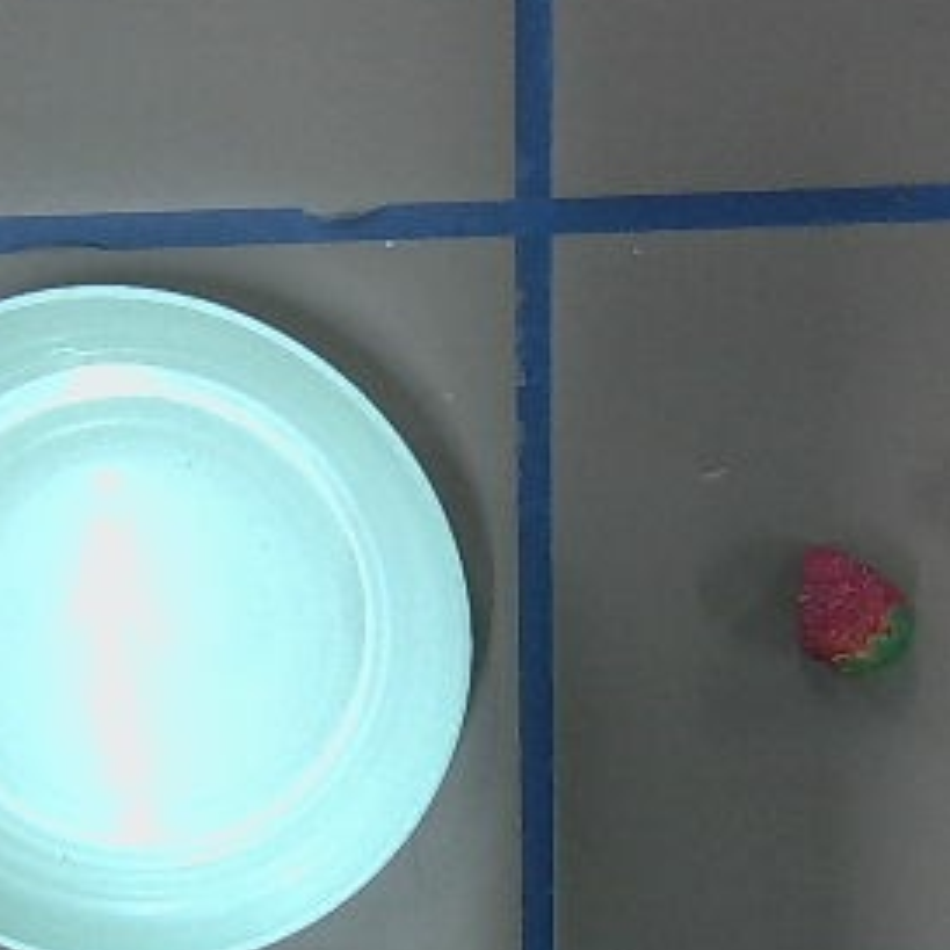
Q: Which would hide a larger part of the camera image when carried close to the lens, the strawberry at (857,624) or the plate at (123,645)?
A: the plate
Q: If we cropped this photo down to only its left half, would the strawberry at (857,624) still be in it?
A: no
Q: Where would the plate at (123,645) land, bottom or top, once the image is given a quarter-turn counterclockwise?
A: bottom
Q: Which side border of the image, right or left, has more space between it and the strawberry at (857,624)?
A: left
